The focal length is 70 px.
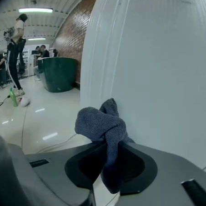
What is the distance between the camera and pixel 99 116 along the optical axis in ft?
0.302

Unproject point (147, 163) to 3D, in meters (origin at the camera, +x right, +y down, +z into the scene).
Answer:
(0.036, 0.053, 0.039)

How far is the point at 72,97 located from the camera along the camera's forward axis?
0.922 metres

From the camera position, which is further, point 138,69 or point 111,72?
point 111,72

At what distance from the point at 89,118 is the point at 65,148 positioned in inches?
15.07

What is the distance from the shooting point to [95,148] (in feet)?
0.246

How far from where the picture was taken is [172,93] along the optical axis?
50mm

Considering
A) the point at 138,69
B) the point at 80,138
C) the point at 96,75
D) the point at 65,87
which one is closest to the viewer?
the point at 138,69

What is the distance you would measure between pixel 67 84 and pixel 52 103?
0.480 m

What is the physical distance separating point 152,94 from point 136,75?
3.1 cm

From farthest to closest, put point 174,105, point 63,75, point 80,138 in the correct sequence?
point 63,75 > point 80,138 > point 174,105

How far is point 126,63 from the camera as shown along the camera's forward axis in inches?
3.22

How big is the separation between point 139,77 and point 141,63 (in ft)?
0.059

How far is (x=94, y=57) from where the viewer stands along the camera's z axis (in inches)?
4.86

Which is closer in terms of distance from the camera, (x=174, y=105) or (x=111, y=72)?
(x=174, y=105)

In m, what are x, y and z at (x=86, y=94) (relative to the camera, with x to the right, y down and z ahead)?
(-0.043, -0.021, 0.176)

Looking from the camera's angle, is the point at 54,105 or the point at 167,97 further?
the point at 54,105

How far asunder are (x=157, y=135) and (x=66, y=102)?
883mm

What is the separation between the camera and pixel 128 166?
0.065m

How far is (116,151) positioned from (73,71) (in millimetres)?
1247

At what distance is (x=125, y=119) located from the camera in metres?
0.105

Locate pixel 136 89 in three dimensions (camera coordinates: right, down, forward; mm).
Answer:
(43, -18, 81)

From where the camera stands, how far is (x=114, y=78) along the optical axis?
102 millimetres
